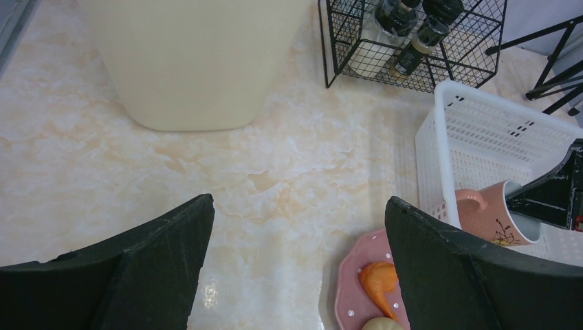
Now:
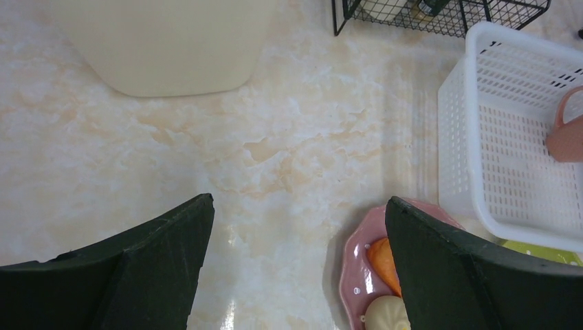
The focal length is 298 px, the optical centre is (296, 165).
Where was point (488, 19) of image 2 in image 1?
[451, 79]
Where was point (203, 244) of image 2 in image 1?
on the gripper
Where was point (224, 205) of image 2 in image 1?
[228, 229]
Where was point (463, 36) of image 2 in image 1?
[432, 92]
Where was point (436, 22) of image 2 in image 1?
[410, 80]
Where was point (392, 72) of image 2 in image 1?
[376, 119]
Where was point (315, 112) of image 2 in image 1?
[310, 150]
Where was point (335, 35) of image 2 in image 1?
[327, 87]
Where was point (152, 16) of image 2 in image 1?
[191, 61]
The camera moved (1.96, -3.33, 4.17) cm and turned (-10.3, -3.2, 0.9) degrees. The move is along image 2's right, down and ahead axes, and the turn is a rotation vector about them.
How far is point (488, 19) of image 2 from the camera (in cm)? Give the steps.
Same point in image 1: (451, 79)
Lens distortion: small
With the camera's turn undone = (451, 79) rotated by (10.3, 3.2, -0.9) degrees = (484, 10)
Parallax in y = 10 - 19 = -9 px, too small to triangulate
Estimated depth ≈ 45.9 cm
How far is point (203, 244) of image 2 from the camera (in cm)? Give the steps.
Same point in image 1: it moves with the camera, so can't triangulate
Estimated depth ≈ 13.8 cm
